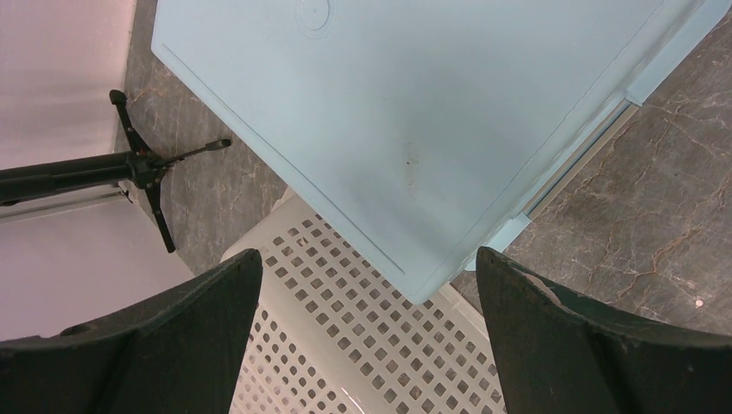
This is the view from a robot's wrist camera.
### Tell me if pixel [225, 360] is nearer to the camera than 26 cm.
yes

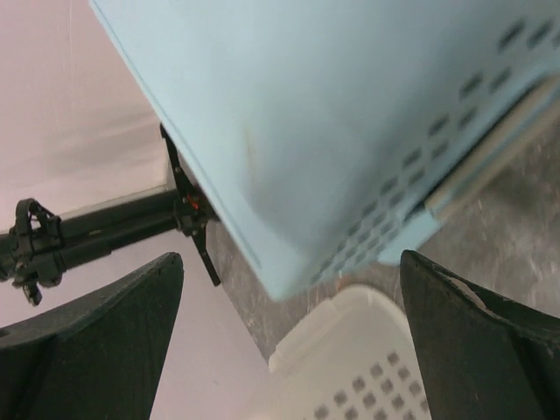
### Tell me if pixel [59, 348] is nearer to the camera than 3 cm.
no

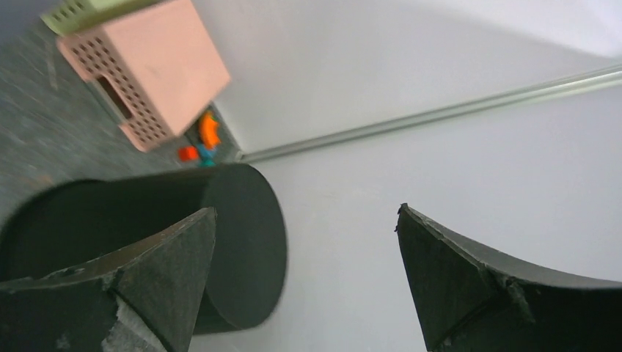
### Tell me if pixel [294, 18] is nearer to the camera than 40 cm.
no

